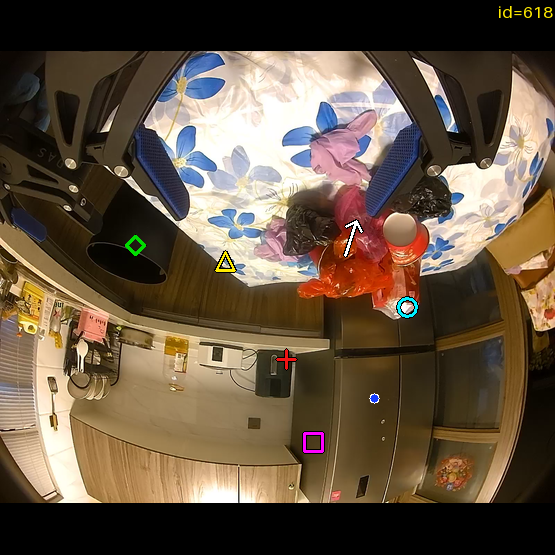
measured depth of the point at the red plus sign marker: 47.9 inches
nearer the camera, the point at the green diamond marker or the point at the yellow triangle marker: the point at the green diamond marker
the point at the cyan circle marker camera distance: 12.4 inches
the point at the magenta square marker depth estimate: 34.9 inches
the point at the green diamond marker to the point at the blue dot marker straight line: 42.0 inches
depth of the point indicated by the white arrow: 10.4 inches
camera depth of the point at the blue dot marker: 31.9 inches
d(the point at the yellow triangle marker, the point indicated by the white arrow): 15.3 inches
